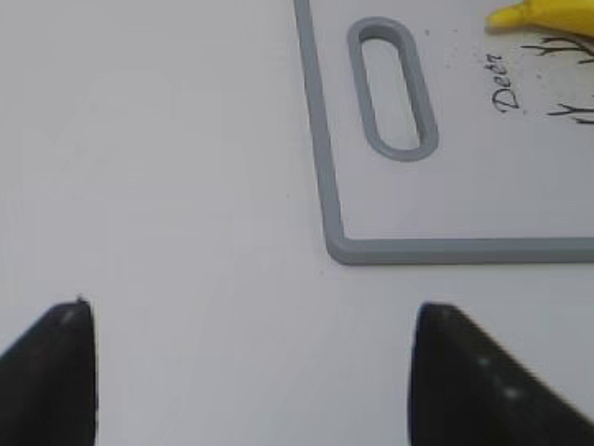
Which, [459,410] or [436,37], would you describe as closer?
[459,410]

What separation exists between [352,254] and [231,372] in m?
0.083

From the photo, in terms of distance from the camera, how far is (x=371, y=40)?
1.611 feet

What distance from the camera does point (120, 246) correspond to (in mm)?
396

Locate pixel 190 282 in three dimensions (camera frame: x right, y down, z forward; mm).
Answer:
(-51, 28, 388)

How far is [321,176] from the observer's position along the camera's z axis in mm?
425

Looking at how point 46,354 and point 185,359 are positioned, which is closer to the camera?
point 46,354

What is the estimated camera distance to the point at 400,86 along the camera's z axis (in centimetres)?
46.9

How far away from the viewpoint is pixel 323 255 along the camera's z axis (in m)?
0.403

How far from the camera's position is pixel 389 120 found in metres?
0.453

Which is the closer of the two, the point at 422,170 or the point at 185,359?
the point at 185,359

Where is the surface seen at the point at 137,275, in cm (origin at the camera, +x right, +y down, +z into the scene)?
(-7.7, 2.5, 38.7)

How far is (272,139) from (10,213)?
144 millimetres

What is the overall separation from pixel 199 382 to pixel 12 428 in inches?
11.05

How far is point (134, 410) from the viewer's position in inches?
13.81

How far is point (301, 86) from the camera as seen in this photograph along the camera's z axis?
0.467 meters

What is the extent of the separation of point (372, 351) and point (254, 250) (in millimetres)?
74

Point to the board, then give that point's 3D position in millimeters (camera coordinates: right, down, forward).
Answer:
(320, 134), at (13, -49, 441)
